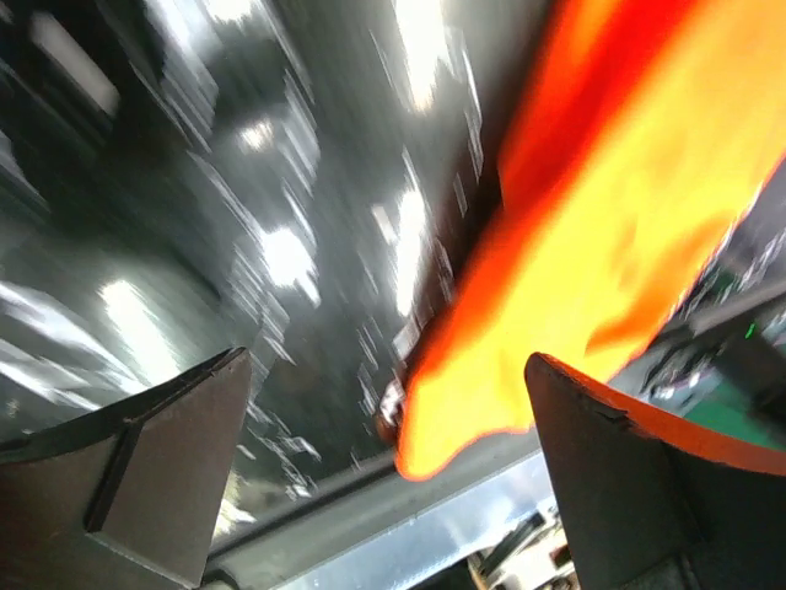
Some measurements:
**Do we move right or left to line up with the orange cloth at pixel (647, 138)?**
Right.

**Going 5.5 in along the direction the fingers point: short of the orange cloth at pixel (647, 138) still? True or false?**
False.

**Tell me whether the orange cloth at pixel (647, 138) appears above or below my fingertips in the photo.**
Above.

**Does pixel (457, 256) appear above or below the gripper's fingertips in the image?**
Above.

